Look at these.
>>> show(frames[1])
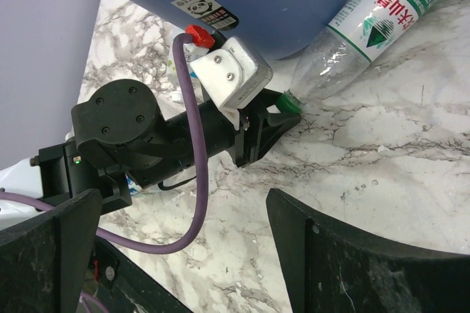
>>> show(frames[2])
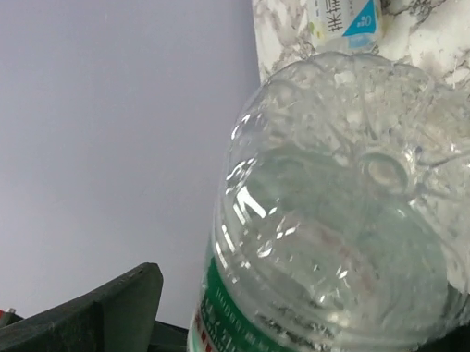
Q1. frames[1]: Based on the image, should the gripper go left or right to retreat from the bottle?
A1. left

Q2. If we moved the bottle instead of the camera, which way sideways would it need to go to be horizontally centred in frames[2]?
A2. left

